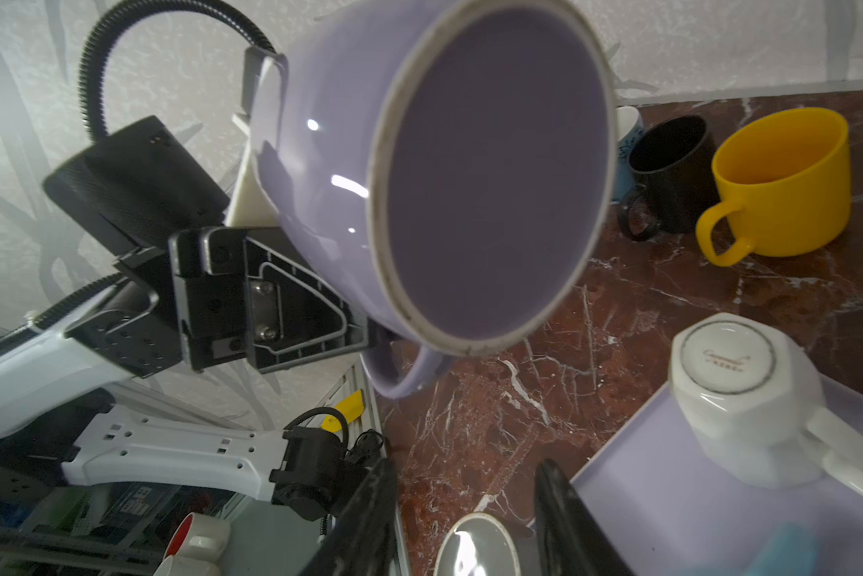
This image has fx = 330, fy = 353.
Would `dist(the yellow mug at pixel 783,162) < dist(the lavender ceramic mug at pixel 369,152)` evaluate to true, with dist measured from the camera? Answer in JSON.

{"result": "no"}

If the image were flipped horizontally, which would be further left, the yellow mug at pixel 783,162 or the lavender ceramic mug at pixel 369,152? Answer in JSON.

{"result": "the yellow mug"}

Moving from the lavender ceramic mug at pixel 369,152 to the yellow mug at pixel 783,162, does the horizontal pixel coordinate increase? Answer in JSON.

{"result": "yes"}

Which side should I shove the lilac tray at pixel 677,515 from, right or left, so it slides out of the frame across the more distant side edge? Answer in JSON.

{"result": "right"}

Moving the yellow mug at pixel 783,162 and the lavender ceramic mug at pixel 369,152 only sideways so that one eclipses the other as seen from the camera, which gets eclipsed, the lavender ceramic mug at pixel 369,152 or the yellow mug at pixel 783,162? Answer in JSON.

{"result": "the yellow mug"}

